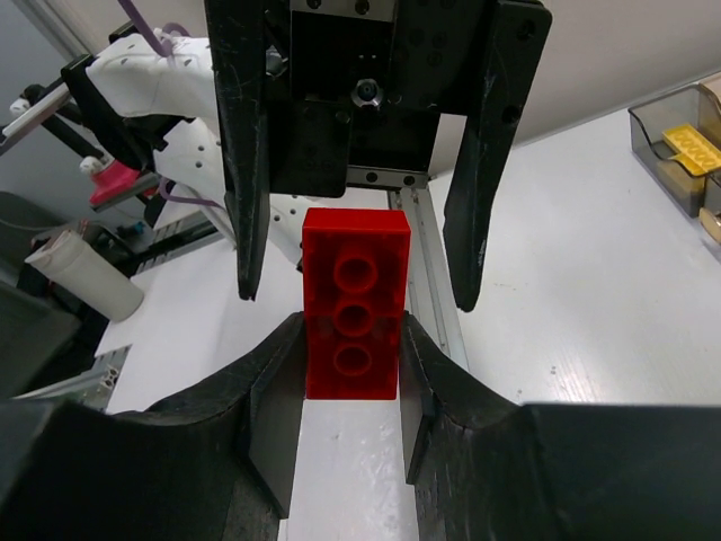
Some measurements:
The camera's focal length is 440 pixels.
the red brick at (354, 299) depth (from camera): 5.3in
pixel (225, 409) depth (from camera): 2.7in
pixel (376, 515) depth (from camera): 16.5in
